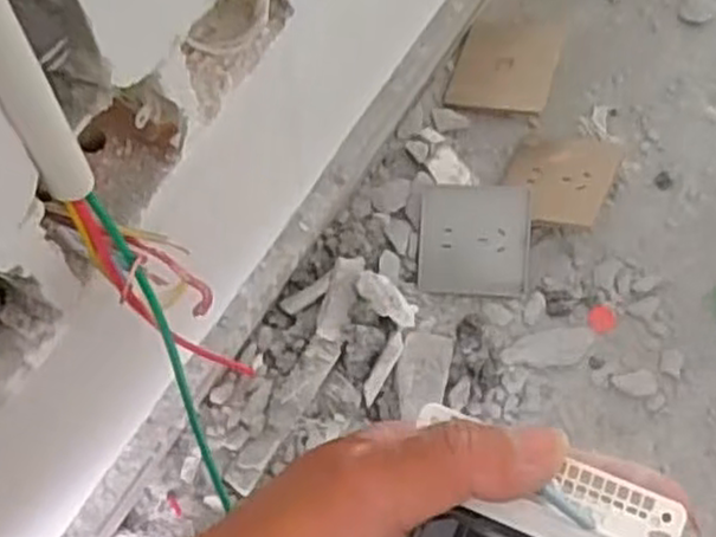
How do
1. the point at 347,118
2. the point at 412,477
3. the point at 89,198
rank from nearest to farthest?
the point at 412,477, the point at 89,198, the point at 347,118

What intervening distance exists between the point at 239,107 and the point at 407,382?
0.296m

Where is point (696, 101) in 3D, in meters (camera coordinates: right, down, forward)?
(0.294, -0.145, 0.756)

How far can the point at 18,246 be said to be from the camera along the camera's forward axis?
299 millimetres

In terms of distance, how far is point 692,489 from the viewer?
65.9 cm

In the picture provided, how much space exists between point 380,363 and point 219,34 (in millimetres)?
306

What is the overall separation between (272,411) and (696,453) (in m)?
0.325

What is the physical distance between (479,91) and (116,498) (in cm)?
42.4

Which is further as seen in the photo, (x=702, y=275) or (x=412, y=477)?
(x=702, y=275)

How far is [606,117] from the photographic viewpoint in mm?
743

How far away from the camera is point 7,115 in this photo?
0.256 meters

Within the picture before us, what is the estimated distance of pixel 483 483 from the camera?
0.246 m

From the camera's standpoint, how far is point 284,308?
2.137 feet

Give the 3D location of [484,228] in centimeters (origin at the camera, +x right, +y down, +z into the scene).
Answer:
(9.9, -3.1, 68.2)

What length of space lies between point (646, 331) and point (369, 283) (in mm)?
228

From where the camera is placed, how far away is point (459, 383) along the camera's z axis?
656 millimetres

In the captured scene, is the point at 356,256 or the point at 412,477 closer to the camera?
the point at 412,477

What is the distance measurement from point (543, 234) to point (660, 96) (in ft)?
0.562

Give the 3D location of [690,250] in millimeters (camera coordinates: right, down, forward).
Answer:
(274, -15, 718)

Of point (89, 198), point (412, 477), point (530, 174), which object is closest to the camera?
point (412, 477)

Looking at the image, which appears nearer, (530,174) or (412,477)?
(412,477)

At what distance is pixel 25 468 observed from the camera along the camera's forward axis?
16.47 inches

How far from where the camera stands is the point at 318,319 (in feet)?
2.097
